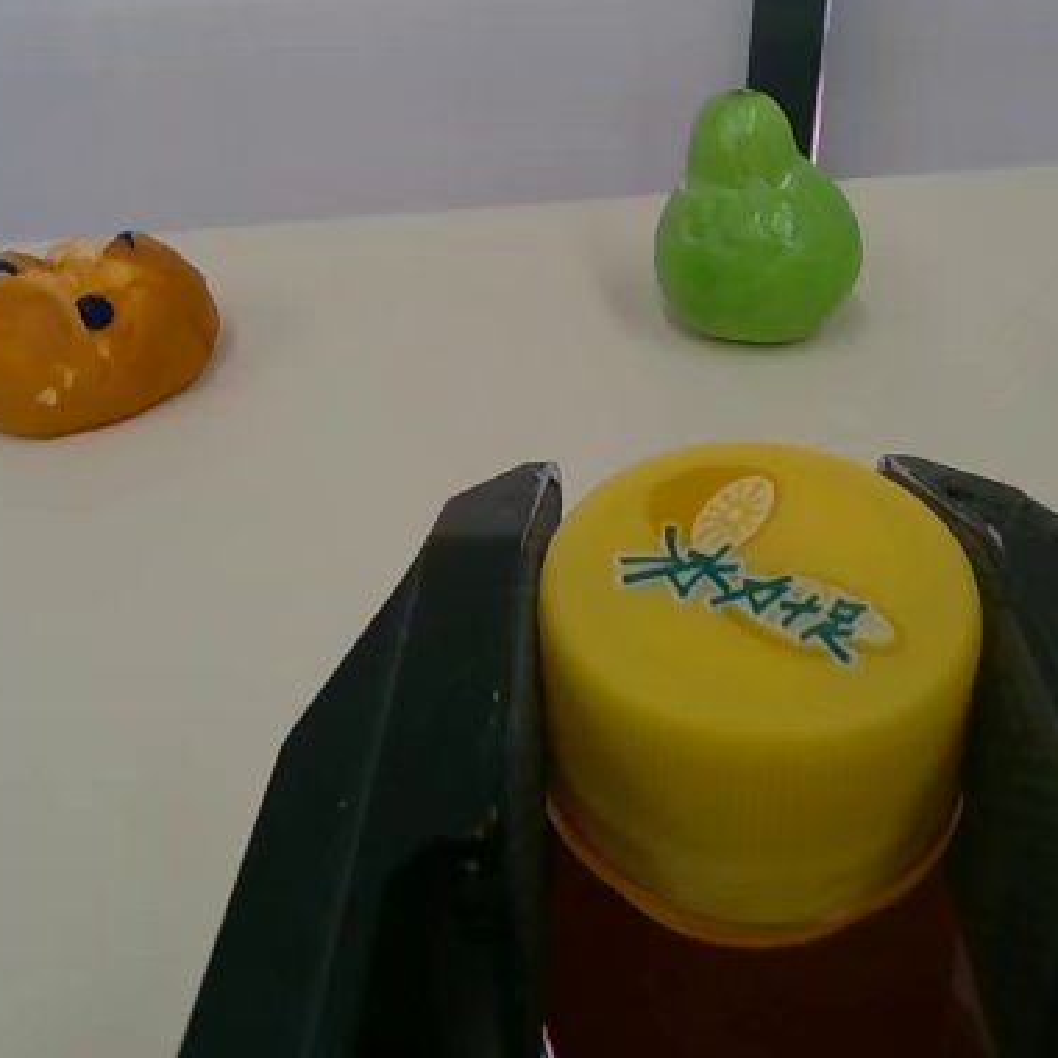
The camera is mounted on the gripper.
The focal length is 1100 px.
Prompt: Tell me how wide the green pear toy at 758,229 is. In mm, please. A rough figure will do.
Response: 71 mm

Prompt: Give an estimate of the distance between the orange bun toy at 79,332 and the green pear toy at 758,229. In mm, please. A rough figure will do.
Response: 220 mm

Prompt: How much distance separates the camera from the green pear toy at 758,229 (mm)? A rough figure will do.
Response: 372 mm

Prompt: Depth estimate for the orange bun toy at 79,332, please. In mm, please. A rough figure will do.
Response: 340 mm

